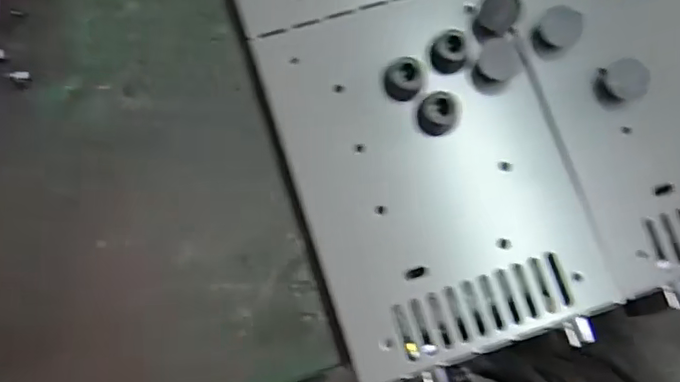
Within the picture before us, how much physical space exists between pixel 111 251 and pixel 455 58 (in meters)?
0.22

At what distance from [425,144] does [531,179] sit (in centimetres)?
6.3

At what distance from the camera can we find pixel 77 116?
341 millimetres

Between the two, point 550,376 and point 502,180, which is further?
point 550,376

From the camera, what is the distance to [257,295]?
0.32 m

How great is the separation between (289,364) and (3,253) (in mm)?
167

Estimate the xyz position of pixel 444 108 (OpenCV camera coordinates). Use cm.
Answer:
(5.8, -4.5, 32.1)

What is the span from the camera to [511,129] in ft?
1.09

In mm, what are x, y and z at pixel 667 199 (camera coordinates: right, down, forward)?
(184, 5, 328)

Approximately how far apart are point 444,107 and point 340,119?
0.06 meters

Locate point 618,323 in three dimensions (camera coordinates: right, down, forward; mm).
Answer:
(235, 112, 493)

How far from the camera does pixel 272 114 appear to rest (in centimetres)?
33.0

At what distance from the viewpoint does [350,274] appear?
12.34 inches

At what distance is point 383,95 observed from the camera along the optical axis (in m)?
0.33

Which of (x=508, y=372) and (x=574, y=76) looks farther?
(x=508, y=372)

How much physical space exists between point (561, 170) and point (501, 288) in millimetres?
76

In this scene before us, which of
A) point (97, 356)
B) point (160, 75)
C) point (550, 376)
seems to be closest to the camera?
point (97, 356)

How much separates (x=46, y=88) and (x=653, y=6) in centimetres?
36.0

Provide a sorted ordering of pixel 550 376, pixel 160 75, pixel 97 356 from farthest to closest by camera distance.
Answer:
1. pixel 550 376
2. pixel 160 75
3. pixel 97 356

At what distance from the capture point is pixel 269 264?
0.33 m

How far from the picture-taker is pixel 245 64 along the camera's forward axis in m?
0.34

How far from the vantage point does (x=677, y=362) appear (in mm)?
481

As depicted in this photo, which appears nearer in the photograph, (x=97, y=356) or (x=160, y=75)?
(x=97, y=356)
